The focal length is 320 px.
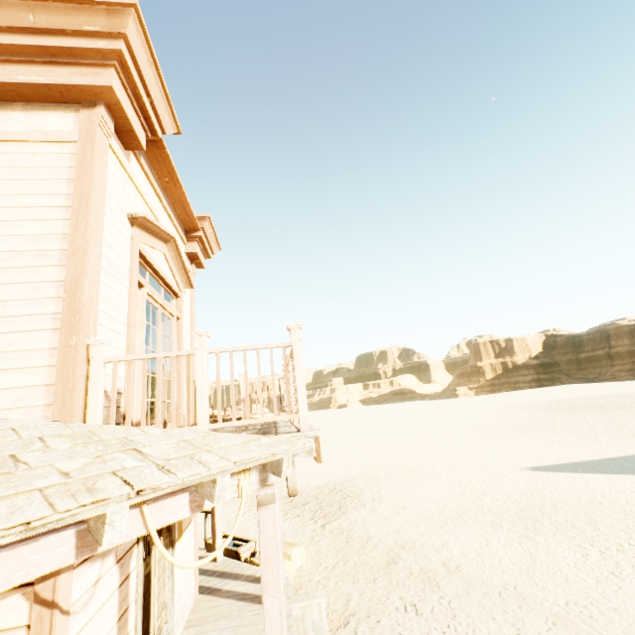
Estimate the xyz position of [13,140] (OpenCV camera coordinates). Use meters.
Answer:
(-3.17, -1.85, 3.31)

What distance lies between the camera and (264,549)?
2664 millimetres

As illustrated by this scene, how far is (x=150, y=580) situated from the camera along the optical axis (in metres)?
4.08

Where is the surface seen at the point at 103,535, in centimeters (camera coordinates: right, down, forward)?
(-107, 109, 159)

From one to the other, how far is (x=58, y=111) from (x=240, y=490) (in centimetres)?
438

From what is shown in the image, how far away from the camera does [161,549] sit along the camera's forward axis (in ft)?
6.39

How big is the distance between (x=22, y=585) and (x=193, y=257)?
6.03m

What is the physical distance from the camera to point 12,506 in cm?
143

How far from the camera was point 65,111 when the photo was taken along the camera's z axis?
3508 mm

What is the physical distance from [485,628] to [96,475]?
6385 millimetres

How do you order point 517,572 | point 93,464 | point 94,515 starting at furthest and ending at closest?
point 517,572 → point 93,464 → point 94,515

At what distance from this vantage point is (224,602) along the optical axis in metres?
5.68

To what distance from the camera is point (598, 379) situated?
72.9 meters

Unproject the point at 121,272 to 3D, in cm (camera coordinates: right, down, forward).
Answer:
(-239, -55, 387)

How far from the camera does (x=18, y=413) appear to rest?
2.68 m

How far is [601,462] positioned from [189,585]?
15.7 m

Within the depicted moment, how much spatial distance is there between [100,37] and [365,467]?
59.8ft

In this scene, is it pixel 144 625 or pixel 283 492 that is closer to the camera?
pixel 144 625

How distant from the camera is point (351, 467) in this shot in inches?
686

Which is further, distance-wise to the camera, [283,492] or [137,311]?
[283,492]

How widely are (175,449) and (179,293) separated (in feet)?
14.8

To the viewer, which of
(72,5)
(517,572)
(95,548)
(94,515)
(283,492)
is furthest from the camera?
(283,492)
